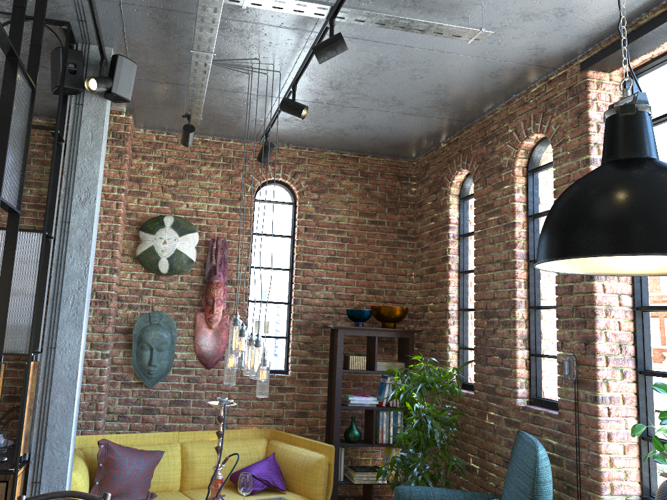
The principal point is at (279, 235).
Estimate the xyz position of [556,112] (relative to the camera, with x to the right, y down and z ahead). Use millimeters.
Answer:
(1724, -760, 3568)

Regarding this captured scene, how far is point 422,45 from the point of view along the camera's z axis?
3.39 meters

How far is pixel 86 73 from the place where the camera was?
11.7 feet

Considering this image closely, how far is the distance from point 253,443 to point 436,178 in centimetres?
278

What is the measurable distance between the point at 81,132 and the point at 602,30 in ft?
9.98

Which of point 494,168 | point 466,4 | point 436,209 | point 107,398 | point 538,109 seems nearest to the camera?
point 466,4

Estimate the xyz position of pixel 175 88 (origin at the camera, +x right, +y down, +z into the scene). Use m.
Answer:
(-0.76, -1.08, 4.20)

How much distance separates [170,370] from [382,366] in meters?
1.82

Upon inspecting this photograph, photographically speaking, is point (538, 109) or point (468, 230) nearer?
point (538, 109)

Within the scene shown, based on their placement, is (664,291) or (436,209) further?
(436,209)

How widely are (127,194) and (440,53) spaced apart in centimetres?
285

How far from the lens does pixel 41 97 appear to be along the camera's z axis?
452 centimetres

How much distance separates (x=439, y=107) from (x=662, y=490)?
2.78 metres

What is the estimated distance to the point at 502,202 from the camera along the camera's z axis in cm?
407

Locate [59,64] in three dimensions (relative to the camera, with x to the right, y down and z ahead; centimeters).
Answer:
(-129, -100, 338)

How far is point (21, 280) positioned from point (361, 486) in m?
3.49

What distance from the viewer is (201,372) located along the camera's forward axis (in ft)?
16.2

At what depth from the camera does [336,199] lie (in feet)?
17.7

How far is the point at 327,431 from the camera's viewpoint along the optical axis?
4954 mm

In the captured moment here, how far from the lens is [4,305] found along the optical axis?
252 cm

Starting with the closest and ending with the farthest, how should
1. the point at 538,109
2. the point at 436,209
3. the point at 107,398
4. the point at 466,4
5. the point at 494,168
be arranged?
1. the point at 466,4
2. the point at 538,109
3. the point at 494,168
4. the point at 107,398
5. the point at 436,209

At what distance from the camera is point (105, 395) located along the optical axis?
14.7ft

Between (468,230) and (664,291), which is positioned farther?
(468,230)
